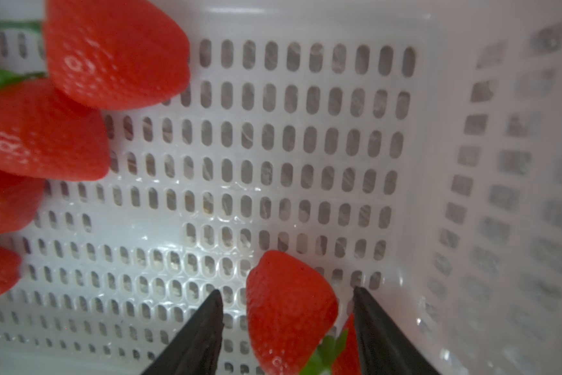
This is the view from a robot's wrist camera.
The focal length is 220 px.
<question>Tell me how far the end effector's fingertips are from the berry. (Unit: millimetres) Tell me briefly.</question>
<answer>approx 21 mm</answer>
